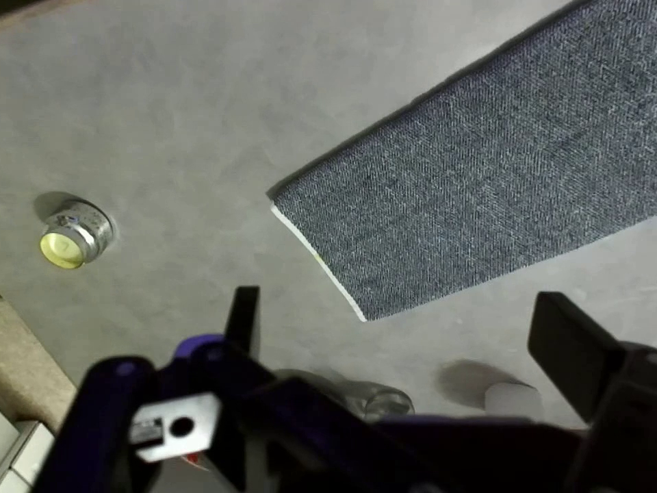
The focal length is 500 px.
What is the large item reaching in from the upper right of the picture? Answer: It is a dark grey, speckled piece of carpet or thick cloth.
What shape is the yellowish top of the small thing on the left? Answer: Round, like a disc.
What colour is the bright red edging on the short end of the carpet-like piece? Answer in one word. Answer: White
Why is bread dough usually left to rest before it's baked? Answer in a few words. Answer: So it can rise.
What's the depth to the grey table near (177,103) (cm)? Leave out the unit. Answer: 55.3
